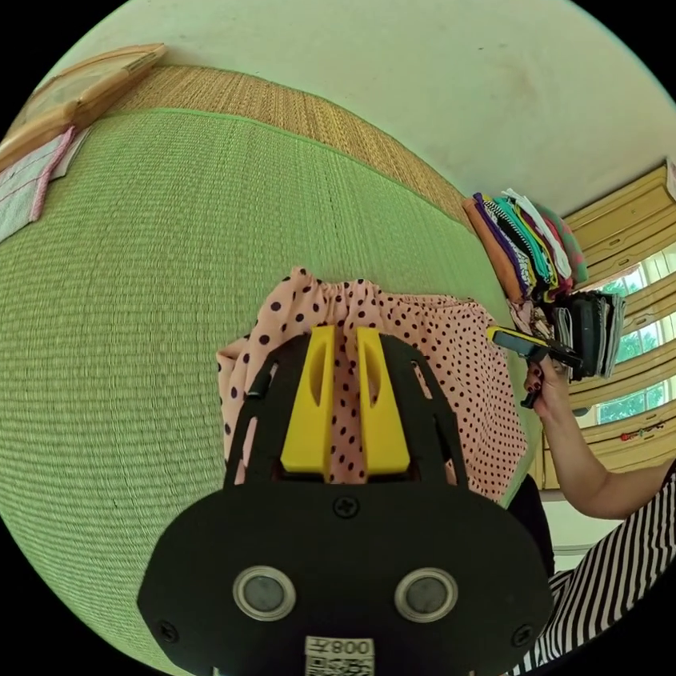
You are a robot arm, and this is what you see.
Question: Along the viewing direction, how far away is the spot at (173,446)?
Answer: 17.3 centimeters.

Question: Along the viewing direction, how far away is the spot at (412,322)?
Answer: 37.7 centimeters.

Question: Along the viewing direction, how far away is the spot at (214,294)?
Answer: 23.8 centimeters.

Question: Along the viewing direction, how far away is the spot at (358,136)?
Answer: 56.1 centimeters.

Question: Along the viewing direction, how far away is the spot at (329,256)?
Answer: 34.9 centimeters.

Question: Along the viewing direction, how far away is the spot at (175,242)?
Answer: 22.1 centimeters.

